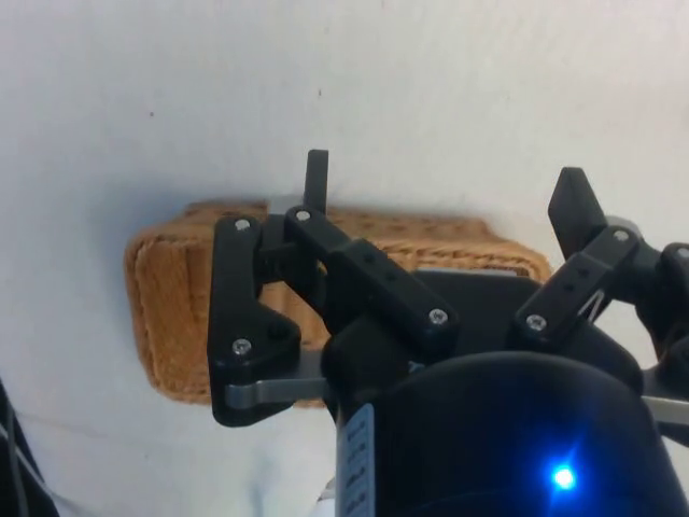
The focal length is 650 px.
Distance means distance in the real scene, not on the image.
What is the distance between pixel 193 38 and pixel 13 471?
0.530m

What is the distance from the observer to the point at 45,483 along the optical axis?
729 millimetres

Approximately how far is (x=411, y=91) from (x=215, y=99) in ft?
0.426

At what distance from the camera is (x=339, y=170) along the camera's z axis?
0.472m

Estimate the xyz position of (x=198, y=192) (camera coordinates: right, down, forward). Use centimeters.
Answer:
(-10.9, -5.7, 48.3)

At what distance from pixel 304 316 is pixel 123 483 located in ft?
1.121

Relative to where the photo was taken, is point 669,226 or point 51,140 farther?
point 669,226

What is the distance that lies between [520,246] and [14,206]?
0.368 meters

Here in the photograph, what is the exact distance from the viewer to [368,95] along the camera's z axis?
434 mm

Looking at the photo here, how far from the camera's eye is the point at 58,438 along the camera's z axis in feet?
2.220

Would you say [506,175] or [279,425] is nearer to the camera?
[506,175]

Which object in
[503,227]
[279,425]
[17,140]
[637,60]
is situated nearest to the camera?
[637,60]

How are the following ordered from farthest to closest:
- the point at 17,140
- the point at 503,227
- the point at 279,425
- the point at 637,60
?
the point at 279,425, the point at 503,227, the point at 17,140, the point at 637,60

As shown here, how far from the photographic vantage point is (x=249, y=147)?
0.459 meters

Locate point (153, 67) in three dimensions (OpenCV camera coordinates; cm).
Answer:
(-12.3, -12.9, 42.1)

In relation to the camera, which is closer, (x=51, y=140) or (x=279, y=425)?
(x=51, y=140)

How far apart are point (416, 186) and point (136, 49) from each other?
210 mm

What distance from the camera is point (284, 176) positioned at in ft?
1.558

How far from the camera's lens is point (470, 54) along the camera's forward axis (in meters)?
0.417

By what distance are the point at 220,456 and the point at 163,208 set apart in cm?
32.1

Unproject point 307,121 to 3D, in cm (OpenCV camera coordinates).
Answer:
(-2.7, -10.1, 44.6)

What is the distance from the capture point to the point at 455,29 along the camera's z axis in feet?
1.336

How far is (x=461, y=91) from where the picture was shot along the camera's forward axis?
1.422ft
